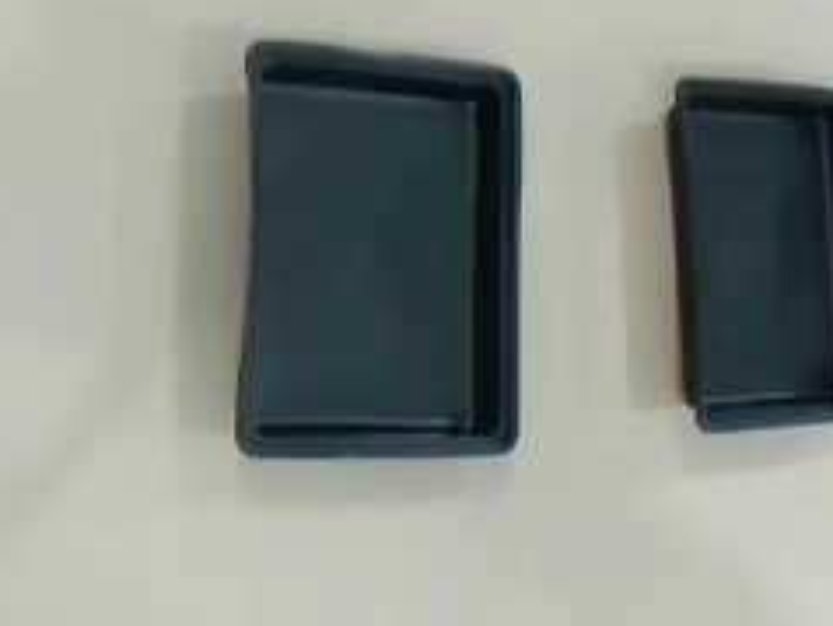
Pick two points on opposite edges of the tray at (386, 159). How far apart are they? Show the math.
True span: about 18.8 cm
Opposite edges: (375, 458), (381, 55)
Span in the image = sqrt((381 - 375)^2 + (458 - 55)^2) = 403 px
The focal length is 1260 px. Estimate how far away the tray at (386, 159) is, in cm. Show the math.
Depth = focal length * true span / span in the image = 1260 * 18.8 / 403 = 58.8 cm
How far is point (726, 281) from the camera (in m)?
0.681
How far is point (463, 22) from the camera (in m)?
0.624
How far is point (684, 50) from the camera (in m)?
0.672
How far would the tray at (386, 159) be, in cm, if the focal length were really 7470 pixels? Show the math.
Depth = focal length * true span / span in the image = 7470 * 18.8 / 403 = 348.5 cm
